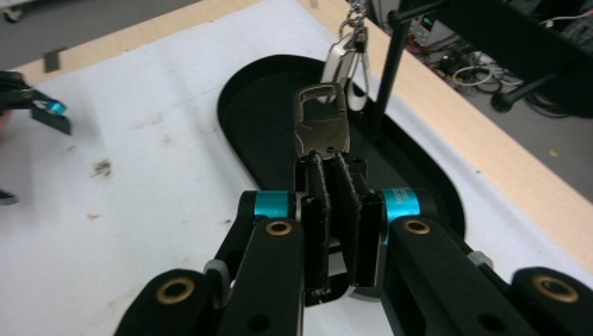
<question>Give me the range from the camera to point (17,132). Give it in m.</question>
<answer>About 0.358 m</answer>
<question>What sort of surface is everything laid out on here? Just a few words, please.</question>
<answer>A white-covered wooden table</answer>
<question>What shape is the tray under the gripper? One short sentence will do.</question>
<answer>It is an elongated oval with rounded ends.</answer>
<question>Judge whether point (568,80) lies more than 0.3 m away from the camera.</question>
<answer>No</answer>
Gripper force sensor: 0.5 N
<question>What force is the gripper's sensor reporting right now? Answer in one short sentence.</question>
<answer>The gripper force sensor reads 0.5 N.</answer>
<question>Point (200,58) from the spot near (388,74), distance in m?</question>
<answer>About 0.273 m</answer>
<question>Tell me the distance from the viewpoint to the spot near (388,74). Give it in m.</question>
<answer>About 0.253 m</answer>
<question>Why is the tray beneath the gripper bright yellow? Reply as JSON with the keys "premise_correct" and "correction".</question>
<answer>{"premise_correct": false, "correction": "The tray is black, not bright yellow."}</answer>
